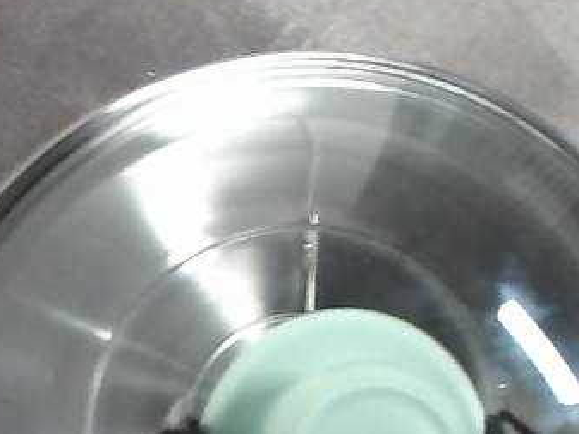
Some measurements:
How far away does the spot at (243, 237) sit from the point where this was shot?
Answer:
It's about 0.176 m away.
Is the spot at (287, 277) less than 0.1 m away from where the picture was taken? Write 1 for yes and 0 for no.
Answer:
0
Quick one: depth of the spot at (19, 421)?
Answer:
The camera is 0.159 m from the spot at (19, 421).
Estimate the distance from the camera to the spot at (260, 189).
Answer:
The camera is 0.171 m from the spot at (260, 189).
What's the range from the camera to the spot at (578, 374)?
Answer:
Around 0.159 m.
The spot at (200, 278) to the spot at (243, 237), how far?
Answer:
That's roughly 0.013 m.
